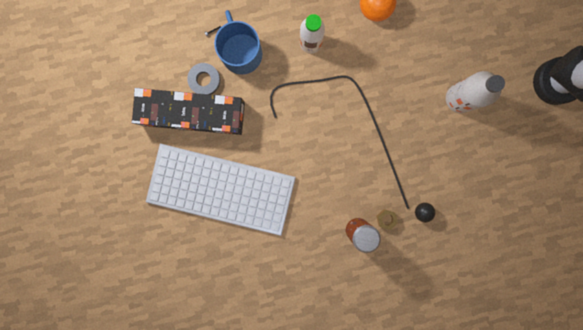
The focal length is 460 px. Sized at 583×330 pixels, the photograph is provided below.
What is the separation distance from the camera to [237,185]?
98.7cm

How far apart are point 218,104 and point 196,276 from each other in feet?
1.229

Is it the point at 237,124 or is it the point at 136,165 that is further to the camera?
the point at 136,165

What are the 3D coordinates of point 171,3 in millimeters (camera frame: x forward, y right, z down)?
(1004, -262, -353)

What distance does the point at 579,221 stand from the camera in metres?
0.994

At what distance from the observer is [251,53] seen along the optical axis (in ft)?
3.275

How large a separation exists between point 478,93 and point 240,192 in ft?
1.674

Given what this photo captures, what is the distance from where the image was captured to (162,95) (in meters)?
0.934

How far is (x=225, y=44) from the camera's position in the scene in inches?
39.32

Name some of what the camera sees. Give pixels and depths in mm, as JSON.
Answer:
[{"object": "mug", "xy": [238, 46], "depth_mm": 998}, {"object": "bottle", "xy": [311, 34], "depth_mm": 883}, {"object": "ball", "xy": [425, 212], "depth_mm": 955}]

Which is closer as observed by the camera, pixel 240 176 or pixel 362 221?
pixel 362 221

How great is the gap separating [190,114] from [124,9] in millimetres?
296

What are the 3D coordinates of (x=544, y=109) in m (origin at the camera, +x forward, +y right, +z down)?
(0.996, 0.548, -0.120)

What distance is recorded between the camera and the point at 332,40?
1.001 metres

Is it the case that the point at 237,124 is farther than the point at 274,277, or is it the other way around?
the point at 274,277

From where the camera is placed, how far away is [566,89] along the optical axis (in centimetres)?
91.9

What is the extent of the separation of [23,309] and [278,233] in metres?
0.582

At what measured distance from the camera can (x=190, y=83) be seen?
0.984m
